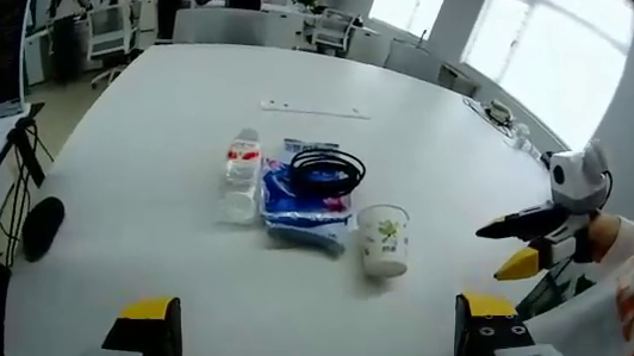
<question>Would a left-to-right scan of this photo reach the white paper cup before the bottle at (237,206)?
[a] yes
[b] no</question>
<answer>b</answer>
<question>If you widened the canvas to add room next to the white paper cup on the side away from the bottle at (237,206), which edge would you extend, left or right?
[a] right
[b] left</question>
<answer>a</answer>
